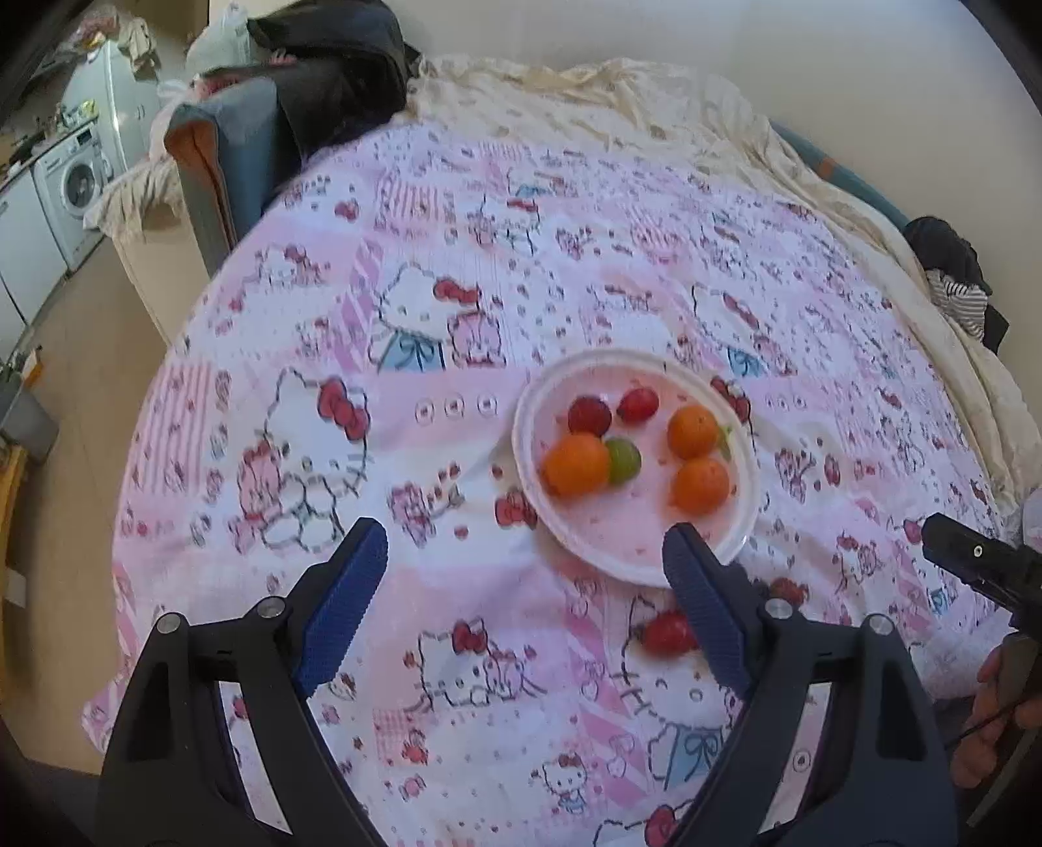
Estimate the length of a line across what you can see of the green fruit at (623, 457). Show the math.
True size: about 3.0 cm
Edges: (621, 438), (626, 481)
Size in the image = sqrt((626 - 621)^2 + (481 - 438)^2) = 43 px
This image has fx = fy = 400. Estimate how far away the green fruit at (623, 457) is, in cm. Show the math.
Distance = focal length * true size / size in the image = 400 * 3.0 / 43 = 27.9 cm
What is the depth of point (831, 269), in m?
0.58
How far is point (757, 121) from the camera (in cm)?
92.4
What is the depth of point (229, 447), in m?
0.22
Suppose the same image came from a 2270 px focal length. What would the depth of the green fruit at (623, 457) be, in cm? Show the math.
Distance = focal length * true size / size in the image = 2270 * 3.0 / 43 = 158.4 cm
